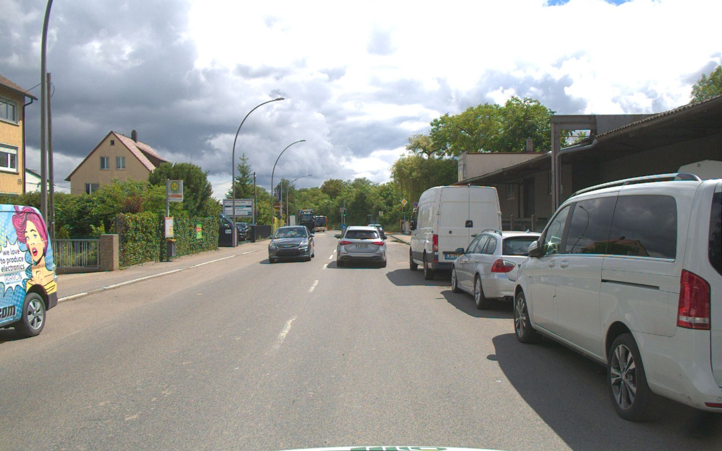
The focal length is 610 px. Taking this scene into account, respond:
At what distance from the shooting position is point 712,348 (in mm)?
4026

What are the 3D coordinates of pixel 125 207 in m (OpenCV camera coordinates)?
(-9.92, -0.56, 24.94)

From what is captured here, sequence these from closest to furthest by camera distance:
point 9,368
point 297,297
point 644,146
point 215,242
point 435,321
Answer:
point 9,368 < point 435,321 < point 297,297 < point 644,146 < point 215,242

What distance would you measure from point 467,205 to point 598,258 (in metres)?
10.6

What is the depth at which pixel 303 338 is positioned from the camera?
8.16 m

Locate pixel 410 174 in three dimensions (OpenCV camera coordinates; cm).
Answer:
(549, -568, 7647)

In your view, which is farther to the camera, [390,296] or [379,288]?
[379,288]

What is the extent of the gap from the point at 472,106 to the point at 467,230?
192 ft

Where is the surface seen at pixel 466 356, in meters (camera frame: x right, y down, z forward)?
(1.17, 1.52, 7.18)

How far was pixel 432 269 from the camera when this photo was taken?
1709cm

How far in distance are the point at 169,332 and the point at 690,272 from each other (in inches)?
267

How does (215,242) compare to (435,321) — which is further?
(215,242)

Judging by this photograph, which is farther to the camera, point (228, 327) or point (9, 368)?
point (228, 327)

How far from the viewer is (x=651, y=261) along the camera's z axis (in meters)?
4.69

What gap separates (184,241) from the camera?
29.7m

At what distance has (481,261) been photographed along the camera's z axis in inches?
449

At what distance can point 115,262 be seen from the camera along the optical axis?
2128 cm

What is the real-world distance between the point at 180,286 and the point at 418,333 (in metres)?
8.67

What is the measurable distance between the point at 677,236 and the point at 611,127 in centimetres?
1641

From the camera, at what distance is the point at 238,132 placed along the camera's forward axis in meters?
42.1

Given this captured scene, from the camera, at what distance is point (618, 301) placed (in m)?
5.15

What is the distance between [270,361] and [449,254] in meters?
10.1

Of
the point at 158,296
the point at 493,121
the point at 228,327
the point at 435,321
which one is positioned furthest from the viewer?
the point at 493,121
